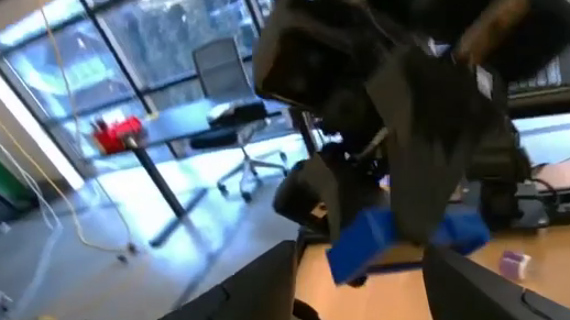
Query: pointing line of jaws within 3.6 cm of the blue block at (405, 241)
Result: Yes
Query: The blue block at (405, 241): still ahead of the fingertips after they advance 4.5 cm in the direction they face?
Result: No
